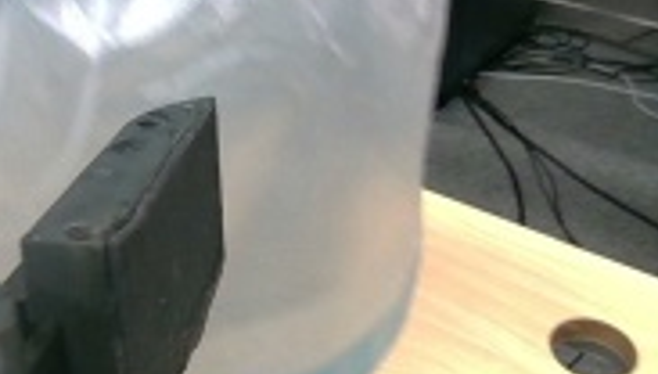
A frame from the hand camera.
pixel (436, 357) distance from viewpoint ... 0.45 m.
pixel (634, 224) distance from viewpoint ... 1.64 m.
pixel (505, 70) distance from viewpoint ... 2.26 m.
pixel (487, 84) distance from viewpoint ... 2.18 m.
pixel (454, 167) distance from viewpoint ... 1.82 m.
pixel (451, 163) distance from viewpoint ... 1.83 m.
